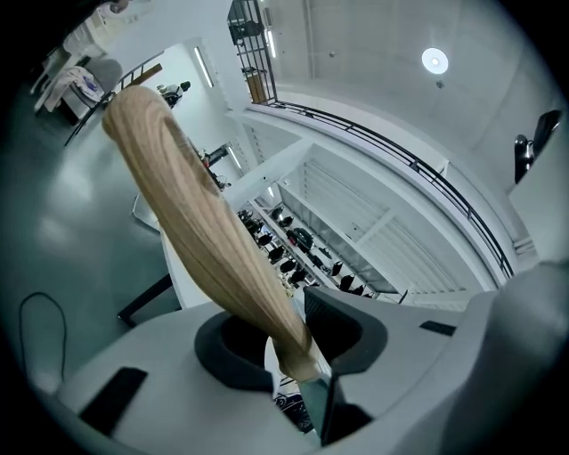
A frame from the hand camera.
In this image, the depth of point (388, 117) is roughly 209 cm.
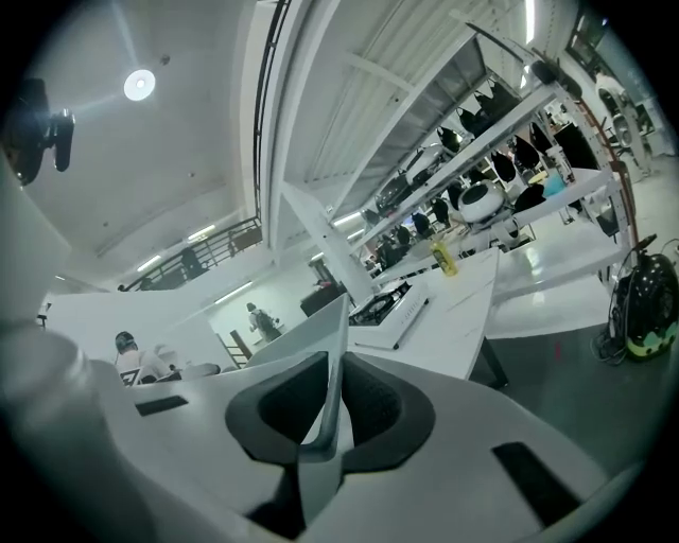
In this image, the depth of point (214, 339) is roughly 191 cm.
